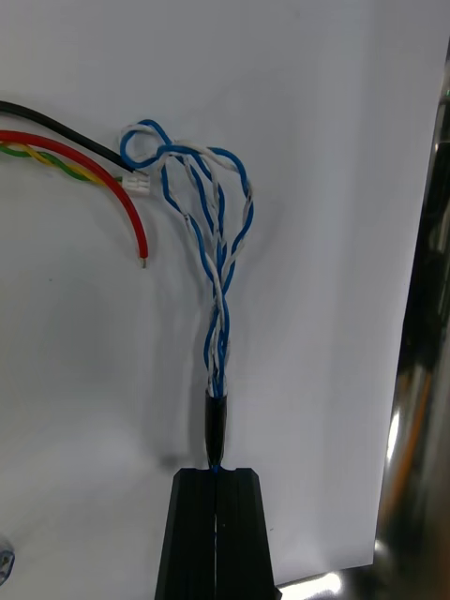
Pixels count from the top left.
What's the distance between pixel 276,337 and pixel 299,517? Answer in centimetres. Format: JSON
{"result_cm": 7.5}
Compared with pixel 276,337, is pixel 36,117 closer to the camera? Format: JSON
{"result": true}
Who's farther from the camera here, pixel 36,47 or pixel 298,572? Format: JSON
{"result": "pixel 298,572"}
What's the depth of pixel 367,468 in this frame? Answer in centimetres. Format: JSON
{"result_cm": 13.3}
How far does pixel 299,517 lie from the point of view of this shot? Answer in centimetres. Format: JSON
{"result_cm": 13.2}
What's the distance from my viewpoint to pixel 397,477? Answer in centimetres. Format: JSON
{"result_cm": 13.2}
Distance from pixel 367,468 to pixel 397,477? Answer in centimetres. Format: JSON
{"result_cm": 1.1}
